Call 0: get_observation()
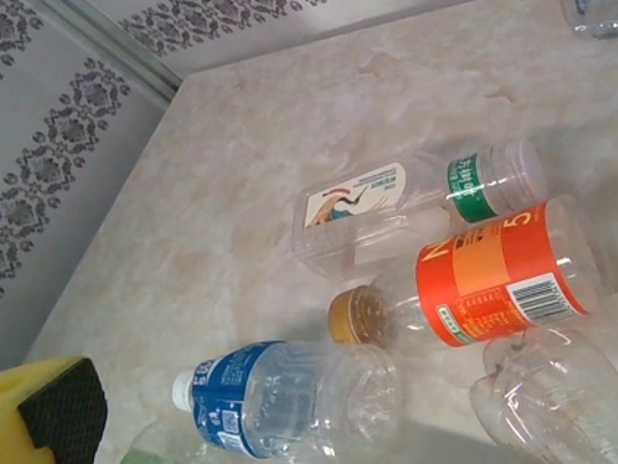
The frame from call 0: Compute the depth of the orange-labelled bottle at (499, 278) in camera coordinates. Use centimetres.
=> 27.5 cm
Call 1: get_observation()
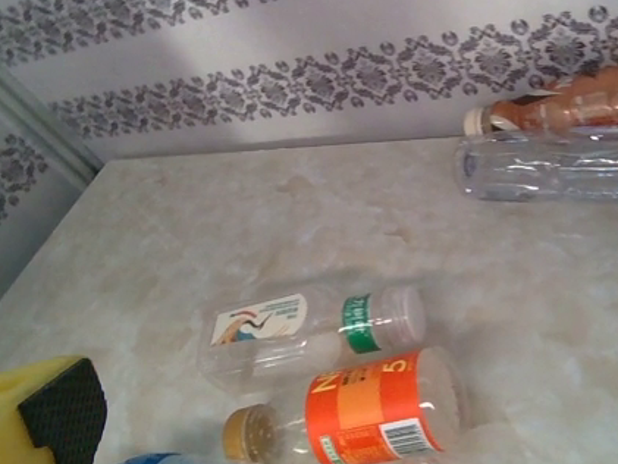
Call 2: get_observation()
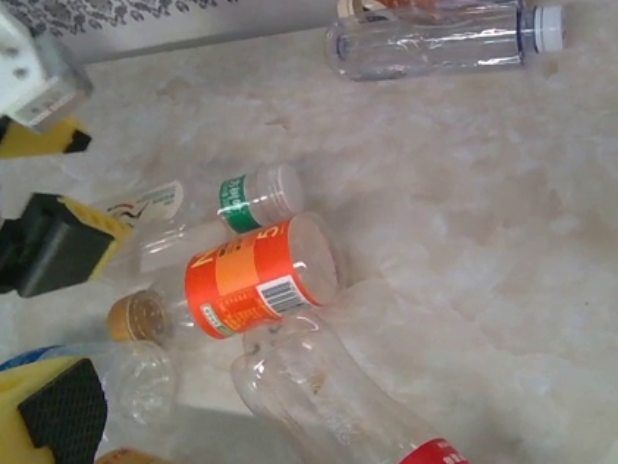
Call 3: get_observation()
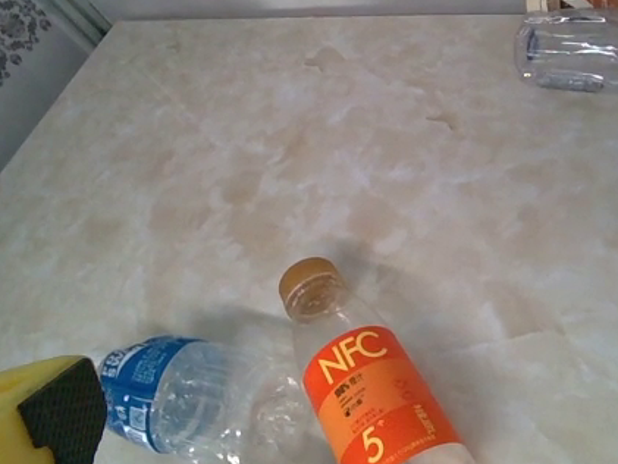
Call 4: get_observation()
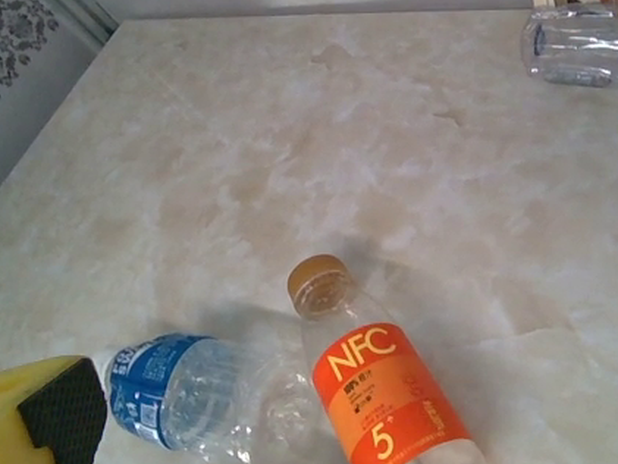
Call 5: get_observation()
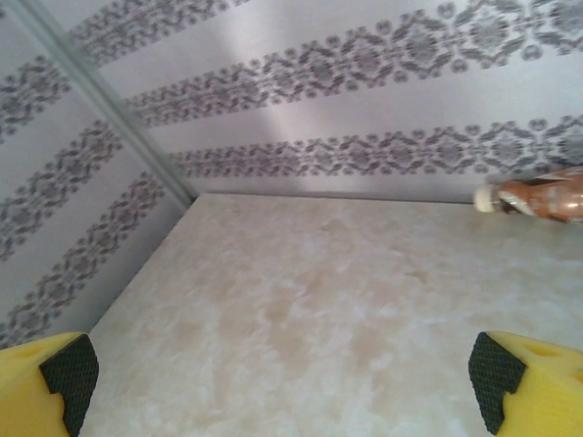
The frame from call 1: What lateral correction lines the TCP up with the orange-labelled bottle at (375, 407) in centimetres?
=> 0.4 cm left
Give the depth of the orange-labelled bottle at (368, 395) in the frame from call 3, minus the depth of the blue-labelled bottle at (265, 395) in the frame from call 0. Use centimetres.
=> -4.7 cm
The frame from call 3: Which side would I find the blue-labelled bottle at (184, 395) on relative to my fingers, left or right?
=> left
